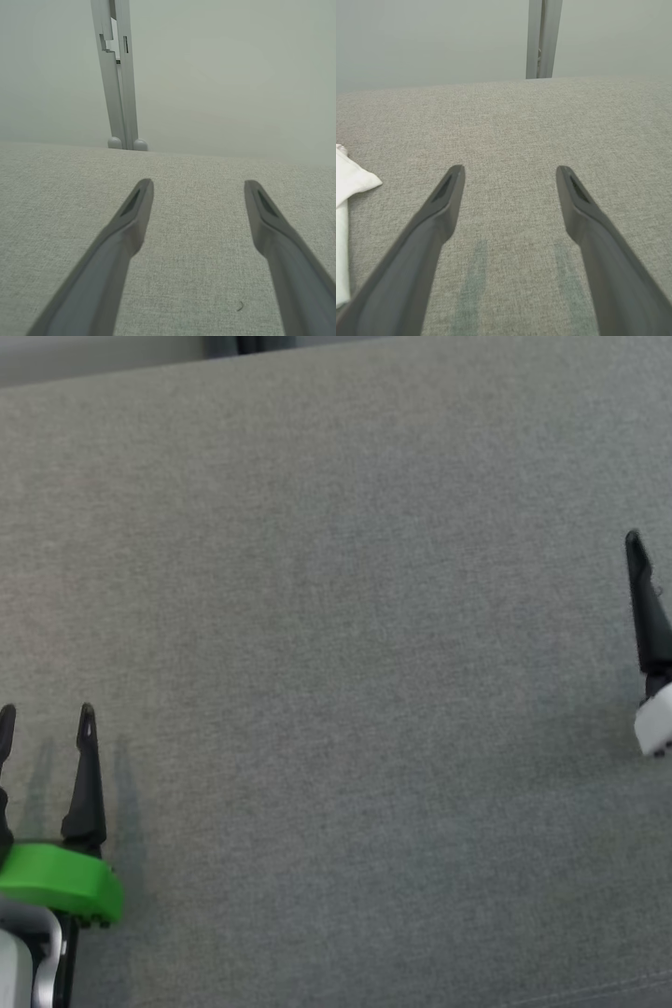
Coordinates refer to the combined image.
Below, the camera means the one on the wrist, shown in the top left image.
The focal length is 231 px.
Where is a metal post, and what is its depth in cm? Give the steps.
Pixel: (118, 74)
Endpoints: (101, 77), (133, 73)
Size in pixels = √((133 − 101)² + (77 − 73)²) = 32 px
True size ≈ 8.0 cm
Distance = focal length × true size / size in pixels = 231 × 8.0 / 32 = 57.8 cm
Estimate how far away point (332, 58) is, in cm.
52.1
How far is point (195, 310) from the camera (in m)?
0.17
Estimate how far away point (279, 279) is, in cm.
7.0
